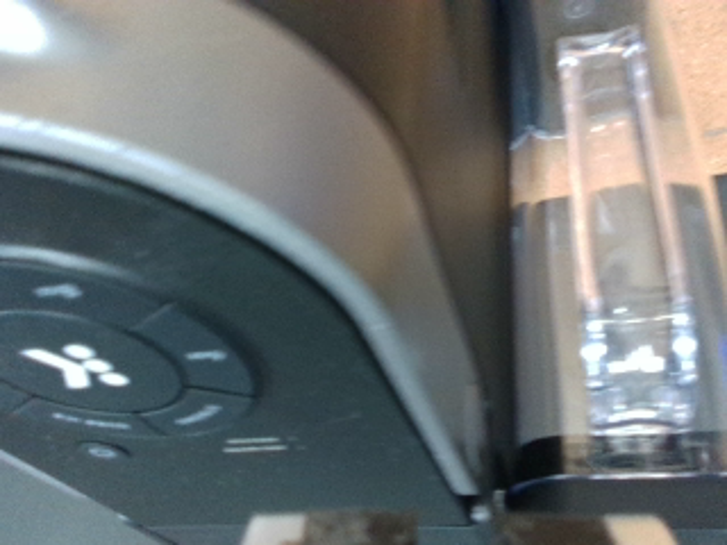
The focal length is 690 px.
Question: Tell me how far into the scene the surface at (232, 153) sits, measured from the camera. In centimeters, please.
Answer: Approx. 9.1 centimeters

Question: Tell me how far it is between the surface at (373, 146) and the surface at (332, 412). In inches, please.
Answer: Approx. 2.1 inches

